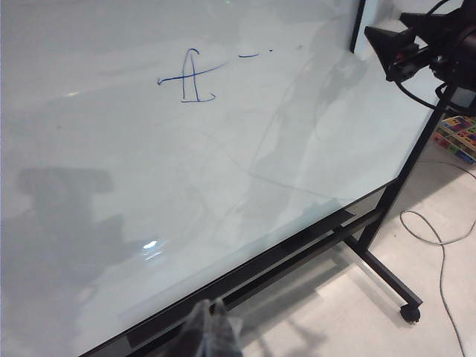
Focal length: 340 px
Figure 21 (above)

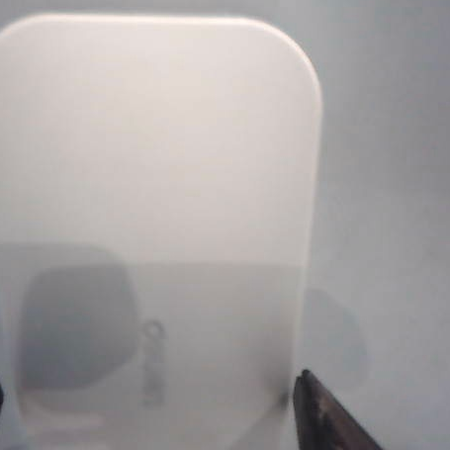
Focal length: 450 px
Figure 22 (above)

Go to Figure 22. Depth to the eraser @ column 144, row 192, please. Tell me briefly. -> Roughly 0.092 m from the viewpoint.
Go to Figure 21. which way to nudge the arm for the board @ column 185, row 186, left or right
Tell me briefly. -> left
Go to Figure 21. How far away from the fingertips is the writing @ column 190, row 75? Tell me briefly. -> 0.314 m.
